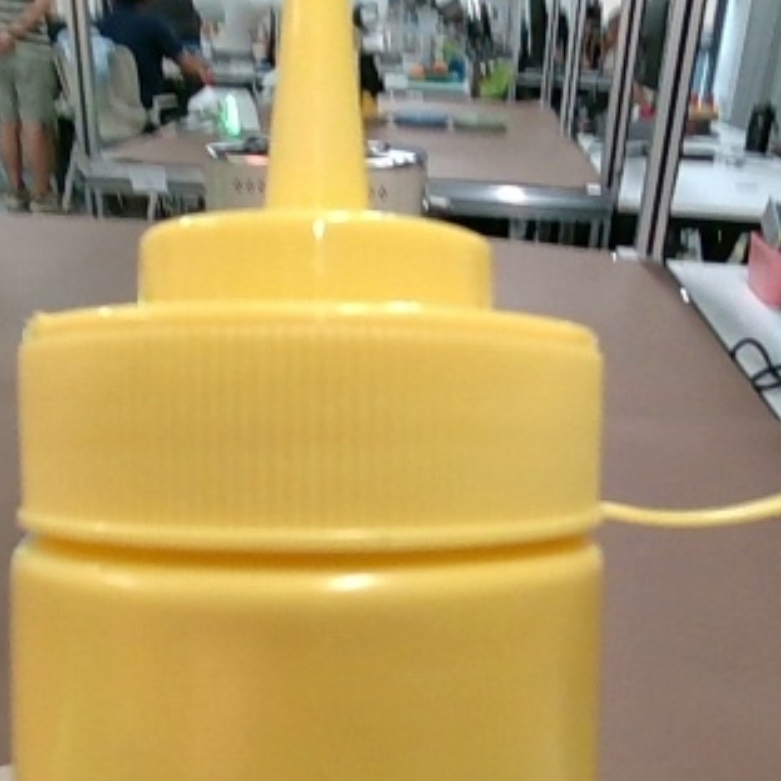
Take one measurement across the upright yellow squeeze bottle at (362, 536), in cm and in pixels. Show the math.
Real span ≈ 5.4 cm
Opposite edges: (26, 536), (592, 536)
Span in pixels = 592 - 26 = 566 px
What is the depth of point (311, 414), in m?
0.079
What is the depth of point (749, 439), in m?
0.868
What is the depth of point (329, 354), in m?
0.079
